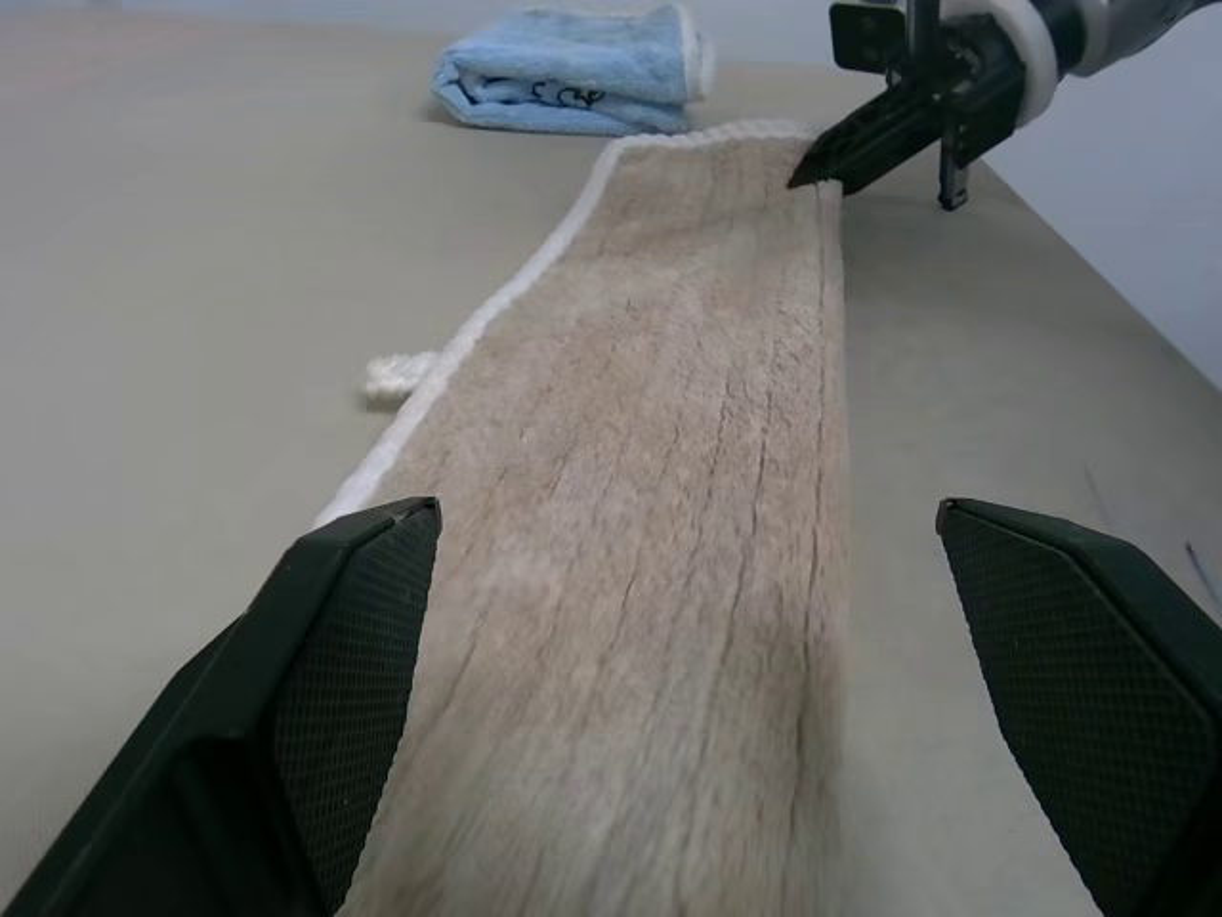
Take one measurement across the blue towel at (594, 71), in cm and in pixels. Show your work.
Real size ~ 16.0 cm
Edge pixels: (433, 76), (710, 68)
Size in pixels = sqrt((710 - 433)**2 + (76 - 68)**2) = 277 px
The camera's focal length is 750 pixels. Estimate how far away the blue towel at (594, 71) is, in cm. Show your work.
Depth = focal length * real size / size in pixels = 750 * 16.0 / 277 = 43.3 cm
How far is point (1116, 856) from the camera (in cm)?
6.7
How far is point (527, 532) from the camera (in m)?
0.159
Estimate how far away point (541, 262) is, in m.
0.278
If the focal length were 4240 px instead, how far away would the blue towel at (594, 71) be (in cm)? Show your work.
Depth = focal length * real size / size in pixels = 4240 * 16.0 / 277 = 244.9 cm
